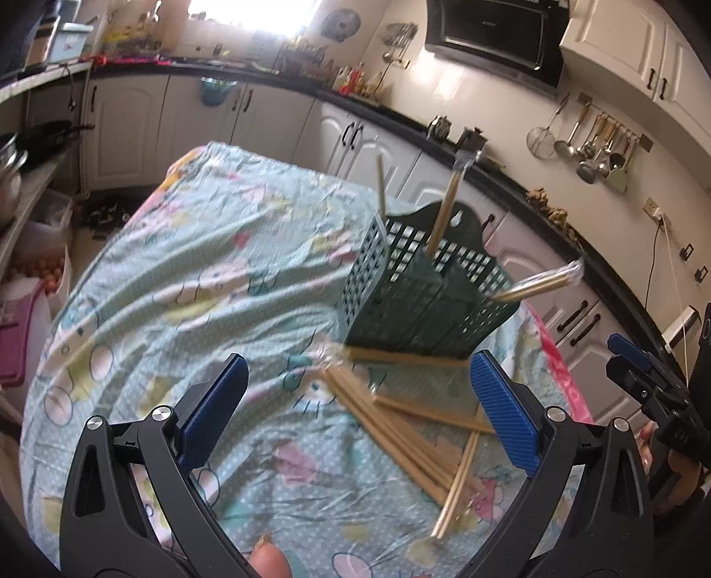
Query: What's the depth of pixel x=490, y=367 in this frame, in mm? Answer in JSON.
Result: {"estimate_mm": 95}
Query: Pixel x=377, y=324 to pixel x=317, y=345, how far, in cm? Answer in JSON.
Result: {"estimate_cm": 6.1}
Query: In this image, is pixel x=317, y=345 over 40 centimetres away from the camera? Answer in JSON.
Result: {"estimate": false}
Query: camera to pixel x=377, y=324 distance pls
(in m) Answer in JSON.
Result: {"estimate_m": 0.259}
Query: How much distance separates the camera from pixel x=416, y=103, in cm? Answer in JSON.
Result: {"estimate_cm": 144.9}
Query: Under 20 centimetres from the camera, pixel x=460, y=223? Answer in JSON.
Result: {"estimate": false}
